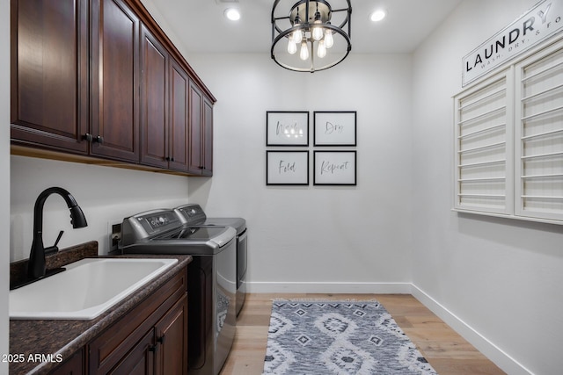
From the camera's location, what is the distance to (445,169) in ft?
7.79

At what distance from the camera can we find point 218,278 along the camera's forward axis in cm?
167

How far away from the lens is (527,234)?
157cm

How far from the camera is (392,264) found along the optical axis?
299 centimetres

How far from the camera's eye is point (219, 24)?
8.07 ft

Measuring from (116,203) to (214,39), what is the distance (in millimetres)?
1955

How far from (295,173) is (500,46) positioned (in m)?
1.98

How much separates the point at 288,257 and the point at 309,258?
25 centimetres

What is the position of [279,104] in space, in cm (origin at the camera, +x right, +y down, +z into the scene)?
(-3, -96, 298)

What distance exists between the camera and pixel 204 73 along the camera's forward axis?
9.82 feet

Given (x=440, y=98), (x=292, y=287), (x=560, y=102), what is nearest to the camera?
(x=560, y=102)

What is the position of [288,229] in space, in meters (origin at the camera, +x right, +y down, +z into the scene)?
(0.09, 0.49, 2.99)

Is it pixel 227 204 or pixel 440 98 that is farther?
pixel 227 204

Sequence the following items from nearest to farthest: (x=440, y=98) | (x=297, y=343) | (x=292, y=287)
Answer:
(x=297, y=343)
(x=440, y=98)
(x=292, y=287)

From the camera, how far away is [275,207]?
2994 millimetres

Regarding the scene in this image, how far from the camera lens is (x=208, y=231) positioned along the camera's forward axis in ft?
6.57

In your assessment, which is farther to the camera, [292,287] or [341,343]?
[292,287]

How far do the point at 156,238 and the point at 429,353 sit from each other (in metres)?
2.17

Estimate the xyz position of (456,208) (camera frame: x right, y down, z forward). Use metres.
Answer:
(1.46, 0.18, 2.13)

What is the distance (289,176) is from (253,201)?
0.51 metres

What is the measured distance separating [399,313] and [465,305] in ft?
2.00

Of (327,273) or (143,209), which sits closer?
(143,209)

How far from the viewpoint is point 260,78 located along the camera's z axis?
2980 millimetres
